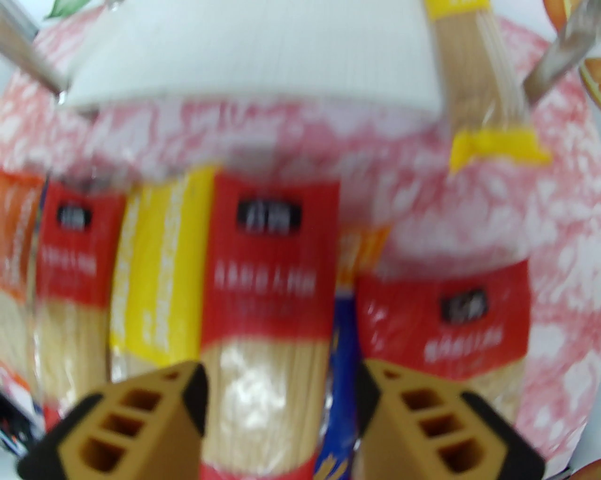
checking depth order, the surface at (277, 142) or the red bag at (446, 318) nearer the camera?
the red bag at (446, 318)
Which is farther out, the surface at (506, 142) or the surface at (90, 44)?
the surface at (90, 44)
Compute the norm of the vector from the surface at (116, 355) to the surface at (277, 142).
about 24.5 centimetres
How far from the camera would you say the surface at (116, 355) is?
about 23.0 centimetres
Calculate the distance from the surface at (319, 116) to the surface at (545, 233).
about 27.4 centimetres
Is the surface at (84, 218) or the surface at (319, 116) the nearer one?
the surface at (84, 218)
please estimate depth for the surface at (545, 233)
about 23.7 centimetres
